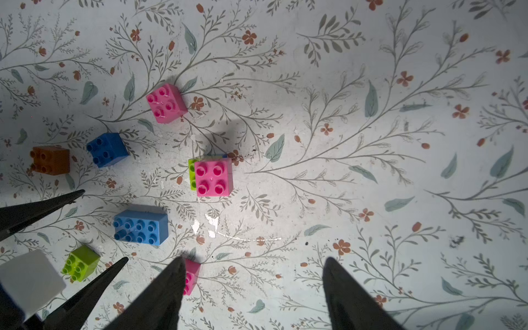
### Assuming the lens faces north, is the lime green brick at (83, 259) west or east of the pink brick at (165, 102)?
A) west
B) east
A

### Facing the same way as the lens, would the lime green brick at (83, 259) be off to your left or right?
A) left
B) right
A

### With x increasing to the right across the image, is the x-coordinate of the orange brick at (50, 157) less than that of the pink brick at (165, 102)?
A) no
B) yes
B

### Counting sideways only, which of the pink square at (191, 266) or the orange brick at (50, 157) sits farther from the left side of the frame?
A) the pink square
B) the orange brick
A

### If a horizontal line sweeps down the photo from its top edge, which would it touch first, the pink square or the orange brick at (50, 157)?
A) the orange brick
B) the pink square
A

